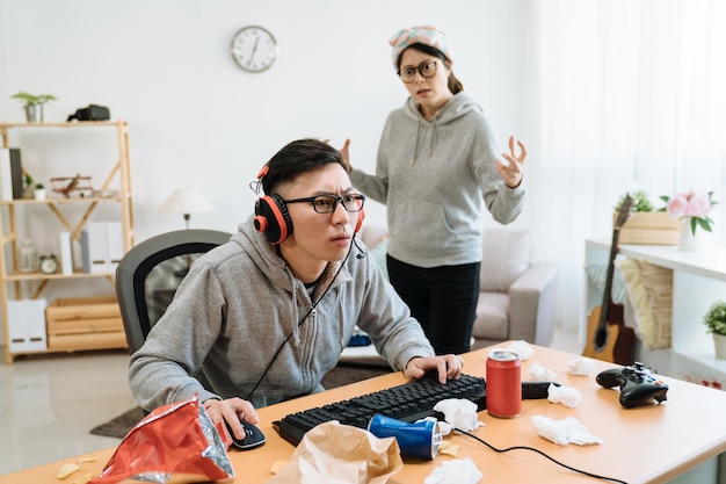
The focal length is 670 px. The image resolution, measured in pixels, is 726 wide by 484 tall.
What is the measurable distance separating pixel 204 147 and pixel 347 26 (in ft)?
4.14

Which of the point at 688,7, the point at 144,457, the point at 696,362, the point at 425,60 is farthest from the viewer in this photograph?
the point at 688,7

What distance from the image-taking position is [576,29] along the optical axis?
4.09 m

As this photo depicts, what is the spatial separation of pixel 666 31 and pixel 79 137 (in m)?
3.57

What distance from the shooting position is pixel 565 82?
422 cm

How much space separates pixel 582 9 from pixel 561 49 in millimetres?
265

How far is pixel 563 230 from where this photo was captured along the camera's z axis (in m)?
4.35

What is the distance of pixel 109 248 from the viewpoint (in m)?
4.21

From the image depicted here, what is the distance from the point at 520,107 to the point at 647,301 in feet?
7.23

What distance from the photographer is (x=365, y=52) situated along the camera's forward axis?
4.52m

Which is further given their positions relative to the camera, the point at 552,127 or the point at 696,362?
the point at 552,127

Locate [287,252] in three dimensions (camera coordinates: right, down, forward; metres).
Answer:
(-0.16, 0.02, 1.40)

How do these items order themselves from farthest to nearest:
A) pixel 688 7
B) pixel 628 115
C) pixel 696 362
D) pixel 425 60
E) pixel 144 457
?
pixel 628 115 > pixel 688 7 > pixel 696 362 > pixel 425 60 > pixel 144 457

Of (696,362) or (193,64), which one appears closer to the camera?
(696,362)

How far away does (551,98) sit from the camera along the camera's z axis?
14.3ft

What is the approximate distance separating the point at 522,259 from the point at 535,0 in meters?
1.79

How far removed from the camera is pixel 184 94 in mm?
4434

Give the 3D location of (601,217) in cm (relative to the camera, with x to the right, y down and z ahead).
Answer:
(143, -15, 401)

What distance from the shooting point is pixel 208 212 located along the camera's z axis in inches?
179

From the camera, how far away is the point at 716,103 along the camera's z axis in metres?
3.07

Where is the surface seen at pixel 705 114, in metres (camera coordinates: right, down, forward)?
(1.61, -0.60, 3.14)

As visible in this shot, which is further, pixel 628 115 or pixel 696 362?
pixel 628 115

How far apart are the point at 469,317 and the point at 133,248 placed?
1.09 meters
